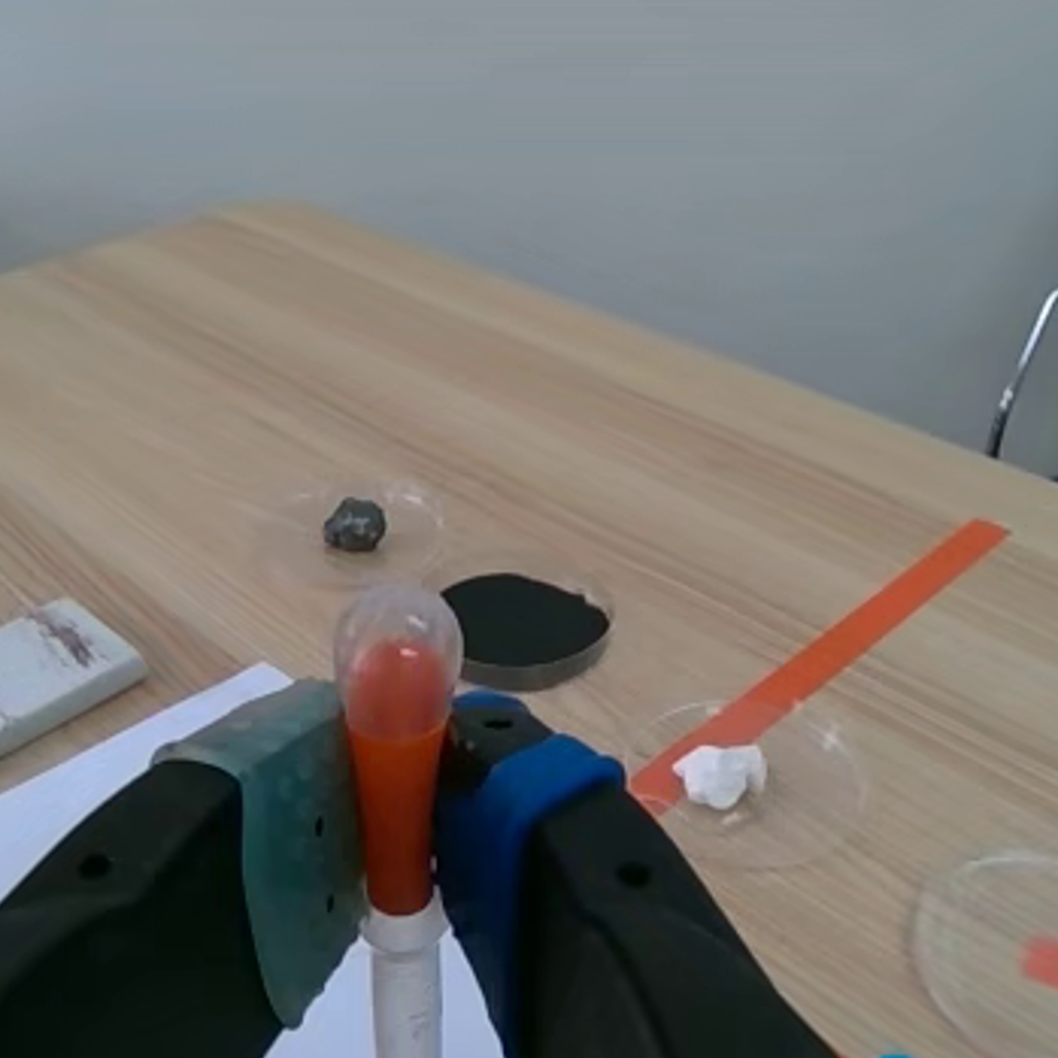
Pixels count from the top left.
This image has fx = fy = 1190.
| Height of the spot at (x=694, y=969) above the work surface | 0.258m. |
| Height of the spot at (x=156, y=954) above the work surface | 0.252m. |
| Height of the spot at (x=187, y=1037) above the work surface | 0.243m. |
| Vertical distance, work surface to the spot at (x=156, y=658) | 0.000m. |
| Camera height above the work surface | 0.322m. |
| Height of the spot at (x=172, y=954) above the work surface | 0.250m. |
